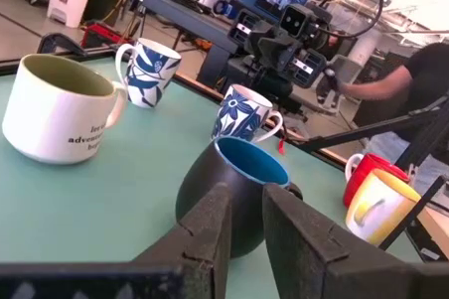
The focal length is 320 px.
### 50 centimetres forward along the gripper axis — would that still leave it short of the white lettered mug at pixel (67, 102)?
No

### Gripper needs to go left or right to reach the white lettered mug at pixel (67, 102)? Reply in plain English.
Hmm, left.

